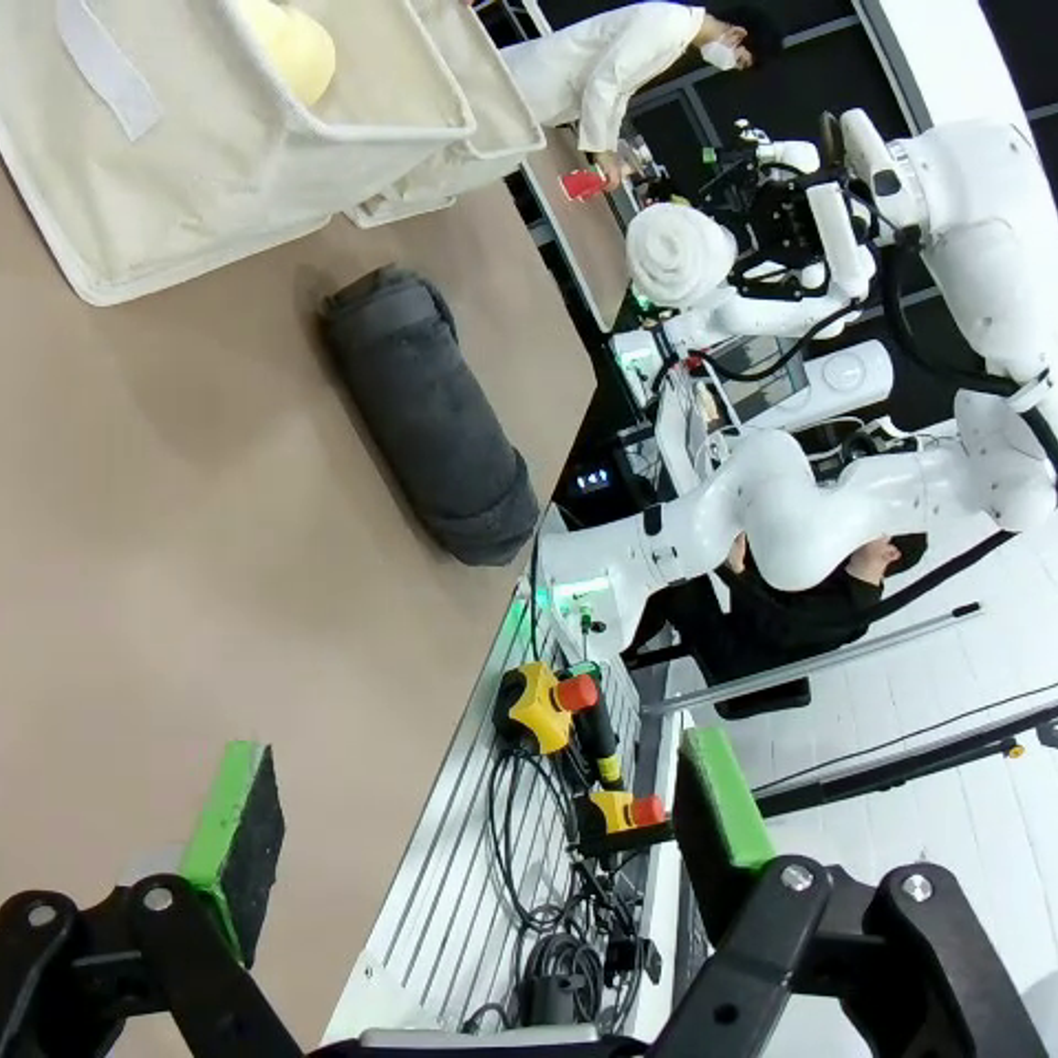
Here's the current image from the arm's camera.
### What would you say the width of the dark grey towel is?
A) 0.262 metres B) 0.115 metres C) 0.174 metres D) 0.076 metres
D

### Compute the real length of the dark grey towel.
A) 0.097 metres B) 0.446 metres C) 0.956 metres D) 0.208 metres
D

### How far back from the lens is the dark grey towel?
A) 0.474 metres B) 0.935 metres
A

